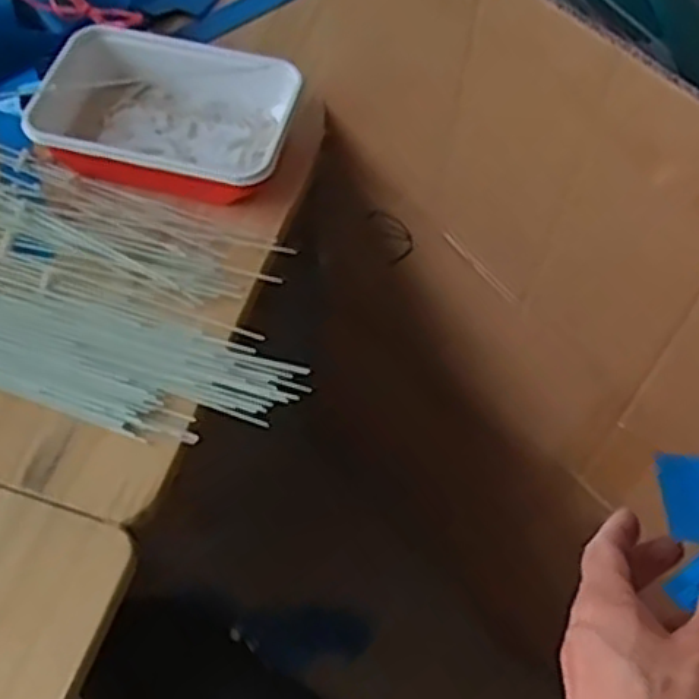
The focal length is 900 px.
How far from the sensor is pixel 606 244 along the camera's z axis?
50.4 cm

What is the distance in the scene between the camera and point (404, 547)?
996mm

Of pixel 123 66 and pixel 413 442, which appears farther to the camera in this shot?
pixel 413 442

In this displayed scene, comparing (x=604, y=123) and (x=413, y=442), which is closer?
(x=604, y=123)

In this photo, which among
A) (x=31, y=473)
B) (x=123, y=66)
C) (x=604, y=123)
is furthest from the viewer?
(x=123, y=66)

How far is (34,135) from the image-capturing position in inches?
23.14

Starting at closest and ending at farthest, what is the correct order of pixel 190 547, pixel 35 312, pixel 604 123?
1. pixel 604 123
2. pixel 35 312
3. pixel 190 547

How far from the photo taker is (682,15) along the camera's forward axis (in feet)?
1.50

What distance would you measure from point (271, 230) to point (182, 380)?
0.13m

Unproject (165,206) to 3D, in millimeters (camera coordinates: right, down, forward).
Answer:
(-121, -94, 599)

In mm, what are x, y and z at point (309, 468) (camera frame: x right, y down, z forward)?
(-45, 133, 1000)

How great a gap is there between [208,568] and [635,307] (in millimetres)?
595

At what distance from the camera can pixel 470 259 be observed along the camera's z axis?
0.60m

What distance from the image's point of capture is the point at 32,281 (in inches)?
22.12

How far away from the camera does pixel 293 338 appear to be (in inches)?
39.53

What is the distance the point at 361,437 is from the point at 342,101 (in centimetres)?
48.0

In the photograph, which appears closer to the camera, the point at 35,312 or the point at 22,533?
the point at 22,533

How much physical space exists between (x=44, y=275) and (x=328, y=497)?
1.677ft

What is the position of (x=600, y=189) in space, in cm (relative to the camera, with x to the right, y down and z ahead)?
(13.4, -8.5, 48.2)

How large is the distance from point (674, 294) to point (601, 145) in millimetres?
91

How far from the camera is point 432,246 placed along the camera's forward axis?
622mm

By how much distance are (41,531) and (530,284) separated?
325 millimetres

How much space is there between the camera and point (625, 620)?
1.032 ft
